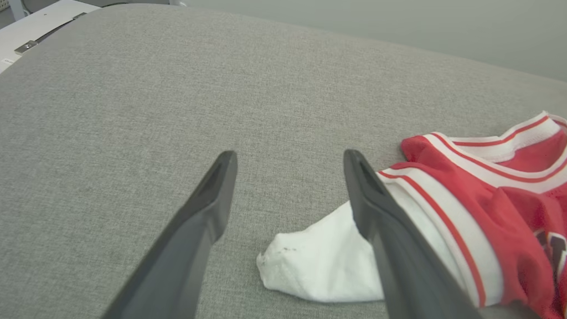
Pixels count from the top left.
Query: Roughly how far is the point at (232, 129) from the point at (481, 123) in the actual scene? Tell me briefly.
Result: Roughly 0.253 m.
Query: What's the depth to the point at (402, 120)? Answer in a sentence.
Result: It's 0.259 m away.
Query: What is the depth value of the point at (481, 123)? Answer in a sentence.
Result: It's 0.277 m away.
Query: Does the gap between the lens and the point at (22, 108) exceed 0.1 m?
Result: Yes.
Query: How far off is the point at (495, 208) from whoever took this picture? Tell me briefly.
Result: Close to 0.157 m.
